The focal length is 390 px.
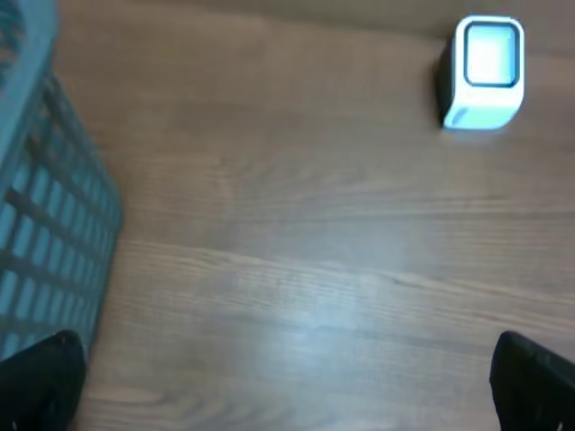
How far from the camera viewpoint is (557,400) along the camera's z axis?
7.0 cm

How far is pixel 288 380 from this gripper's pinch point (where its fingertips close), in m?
0.355

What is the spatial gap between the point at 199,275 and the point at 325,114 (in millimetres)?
274

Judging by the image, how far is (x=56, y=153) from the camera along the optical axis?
0.281 metres

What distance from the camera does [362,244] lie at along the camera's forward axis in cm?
47.6

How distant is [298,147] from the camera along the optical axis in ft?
1.696

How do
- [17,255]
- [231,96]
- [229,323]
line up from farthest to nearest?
[231,96] > [229,323] > [17,255]

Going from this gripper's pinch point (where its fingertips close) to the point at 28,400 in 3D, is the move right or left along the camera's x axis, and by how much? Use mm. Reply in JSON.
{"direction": "left", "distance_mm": 48}

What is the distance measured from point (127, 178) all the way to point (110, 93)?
134 mm

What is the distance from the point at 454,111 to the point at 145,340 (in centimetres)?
47.1

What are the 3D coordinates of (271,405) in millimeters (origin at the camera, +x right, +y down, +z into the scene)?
(-17, 201, 410)

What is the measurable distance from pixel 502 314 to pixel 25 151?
0.495 meters

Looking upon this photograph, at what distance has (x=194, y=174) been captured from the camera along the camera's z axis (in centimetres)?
49.6

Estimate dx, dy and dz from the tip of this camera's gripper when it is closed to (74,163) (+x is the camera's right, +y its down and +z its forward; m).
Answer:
(-0.171, -0.076, 0.218)

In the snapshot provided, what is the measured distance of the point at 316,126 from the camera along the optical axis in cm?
53.0

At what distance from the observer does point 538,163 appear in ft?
1.735

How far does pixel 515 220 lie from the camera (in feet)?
1.634

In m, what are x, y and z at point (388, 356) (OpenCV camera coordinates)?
(0.113, 0.157, 0.434)

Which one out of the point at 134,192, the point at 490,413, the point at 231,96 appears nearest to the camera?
the point at 490,413

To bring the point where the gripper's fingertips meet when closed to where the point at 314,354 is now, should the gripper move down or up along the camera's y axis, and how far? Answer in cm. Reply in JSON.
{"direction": "down", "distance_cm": 12.0}

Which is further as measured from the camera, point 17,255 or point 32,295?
point 32,295

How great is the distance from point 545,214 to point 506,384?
0.509 meters

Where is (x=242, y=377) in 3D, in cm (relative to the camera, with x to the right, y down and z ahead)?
(-4.9, 17.5, 41.8)

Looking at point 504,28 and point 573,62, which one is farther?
point 573,62

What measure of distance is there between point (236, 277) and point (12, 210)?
25.9 cm

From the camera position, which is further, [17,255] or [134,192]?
[134,192]

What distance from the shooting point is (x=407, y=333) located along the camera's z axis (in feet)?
1.455
